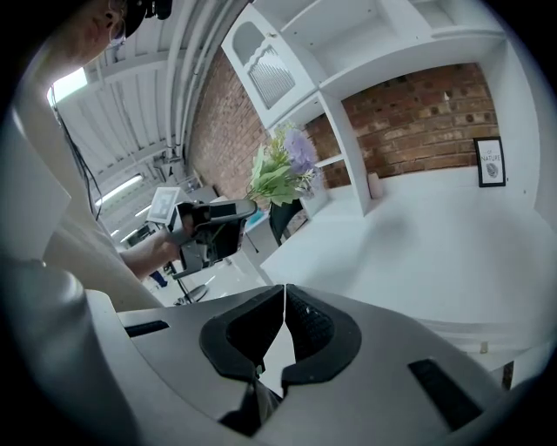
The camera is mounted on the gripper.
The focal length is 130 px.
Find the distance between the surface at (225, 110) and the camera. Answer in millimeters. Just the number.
1033
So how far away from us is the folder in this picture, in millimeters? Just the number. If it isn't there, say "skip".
skip
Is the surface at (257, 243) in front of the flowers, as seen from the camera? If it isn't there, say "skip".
no
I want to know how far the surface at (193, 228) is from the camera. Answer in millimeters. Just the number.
187
